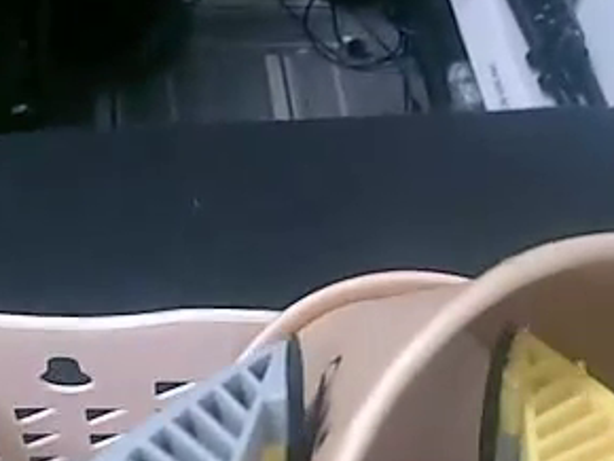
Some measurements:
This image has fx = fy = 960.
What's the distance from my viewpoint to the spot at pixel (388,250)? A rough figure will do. 40 cm
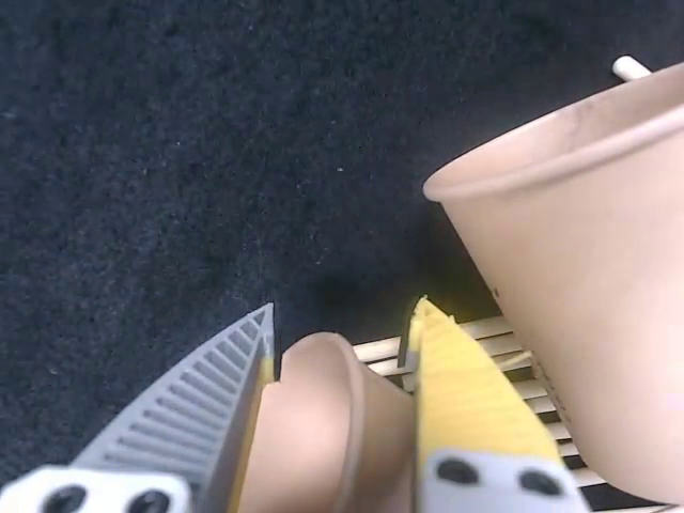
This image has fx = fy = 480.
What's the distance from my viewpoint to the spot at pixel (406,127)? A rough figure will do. 14 cm
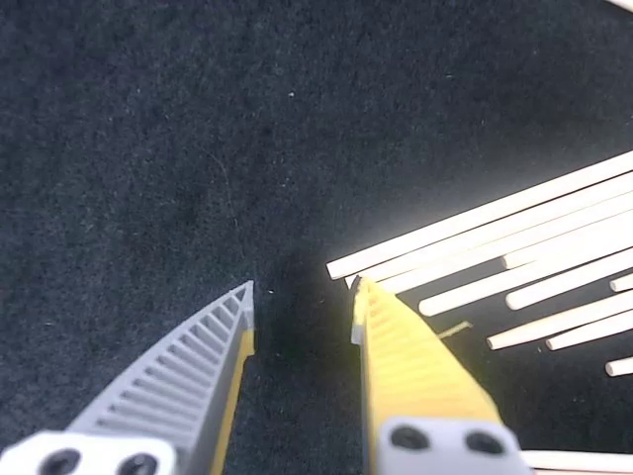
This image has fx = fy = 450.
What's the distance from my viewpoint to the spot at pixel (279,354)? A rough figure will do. 14 cm
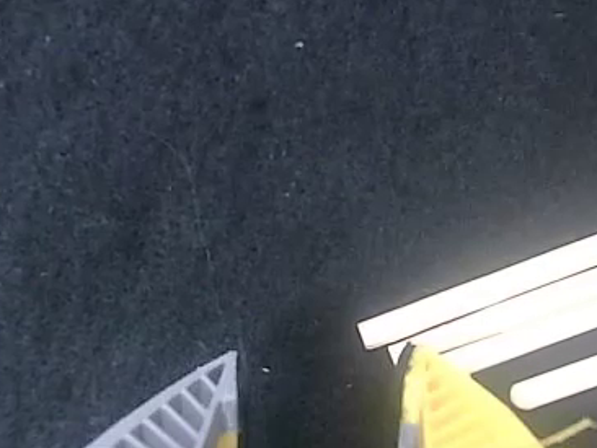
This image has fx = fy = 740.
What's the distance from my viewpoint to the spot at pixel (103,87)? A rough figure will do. 14 cm
